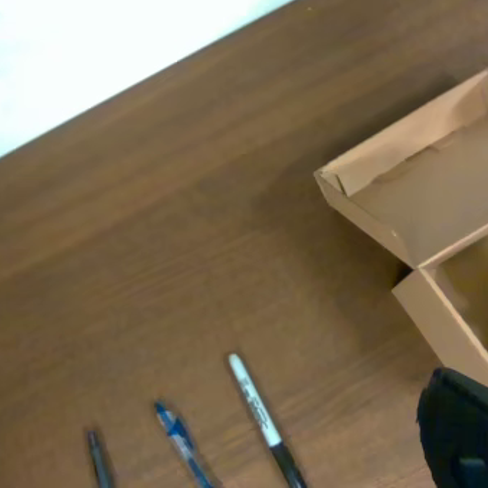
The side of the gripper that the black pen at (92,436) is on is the left.
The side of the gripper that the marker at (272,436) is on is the right.
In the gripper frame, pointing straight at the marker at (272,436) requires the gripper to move down.
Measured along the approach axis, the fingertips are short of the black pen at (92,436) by 25 centimetres.
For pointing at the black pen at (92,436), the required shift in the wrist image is down.
